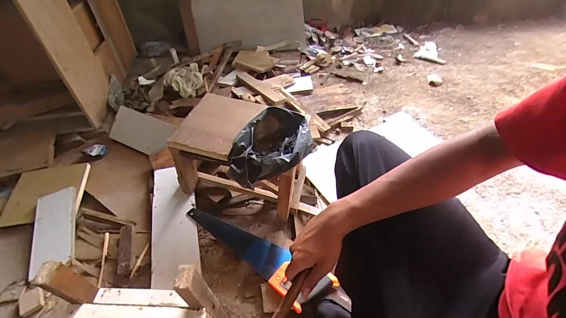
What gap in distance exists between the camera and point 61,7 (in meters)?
1.017

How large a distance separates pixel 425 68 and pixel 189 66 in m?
1.210

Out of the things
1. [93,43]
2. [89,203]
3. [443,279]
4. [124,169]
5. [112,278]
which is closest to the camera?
[443,279]

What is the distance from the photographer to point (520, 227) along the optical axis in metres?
0.851

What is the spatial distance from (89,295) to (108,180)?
0.600m

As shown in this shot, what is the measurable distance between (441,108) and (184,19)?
1.237 metres

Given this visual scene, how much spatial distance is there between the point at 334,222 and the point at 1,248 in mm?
965

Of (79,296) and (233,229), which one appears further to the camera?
(233,229)

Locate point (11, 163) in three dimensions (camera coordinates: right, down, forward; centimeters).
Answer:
(-98.2, 1.8, 103.9)

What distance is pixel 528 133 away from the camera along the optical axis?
30.3 centimetres

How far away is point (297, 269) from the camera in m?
0.460

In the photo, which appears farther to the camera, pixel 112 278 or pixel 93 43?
pixel 93 43

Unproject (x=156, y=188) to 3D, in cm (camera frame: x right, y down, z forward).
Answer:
(-38.4, 9.1, 87.6)

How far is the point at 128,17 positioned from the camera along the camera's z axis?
1910mm

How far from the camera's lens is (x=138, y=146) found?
3.466 ft

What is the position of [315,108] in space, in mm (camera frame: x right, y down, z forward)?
(139, -216, 1232)

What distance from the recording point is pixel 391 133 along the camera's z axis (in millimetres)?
1163

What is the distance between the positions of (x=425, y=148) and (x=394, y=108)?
248mm

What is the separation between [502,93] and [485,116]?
24.0 cm

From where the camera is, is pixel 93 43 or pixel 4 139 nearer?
pixel 4 139

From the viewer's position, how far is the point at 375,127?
3.846ft

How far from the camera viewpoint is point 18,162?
3.416 feet

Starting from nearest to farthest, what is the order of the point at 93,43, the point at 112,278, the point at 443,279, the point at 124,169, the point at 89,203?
the point at 443,279, the point at 112,278, the point at 89,203, the point at 124,169, the point at 93,43
